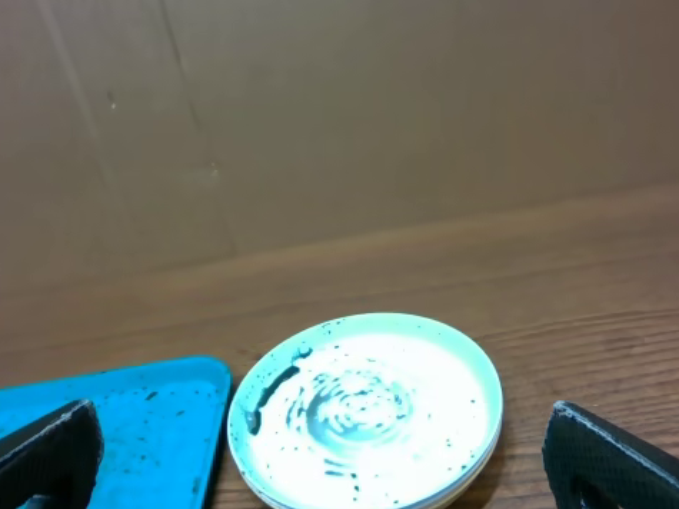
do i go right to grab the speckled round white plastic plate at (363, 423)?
yes
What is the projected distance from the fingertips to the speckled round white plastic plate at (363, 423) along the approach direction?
16.6 cm
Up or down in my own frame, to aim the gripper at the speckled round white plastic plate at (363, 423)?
down
